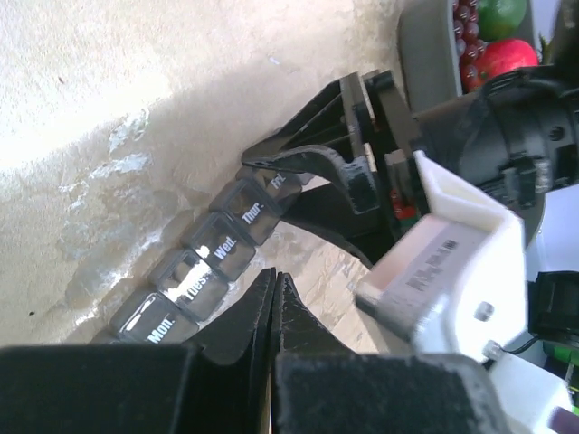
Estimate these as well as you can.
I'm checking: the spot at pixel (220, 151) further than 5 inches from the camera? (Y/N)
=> Y
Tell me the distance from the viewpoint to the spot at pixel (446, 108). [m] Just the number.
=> 0.162
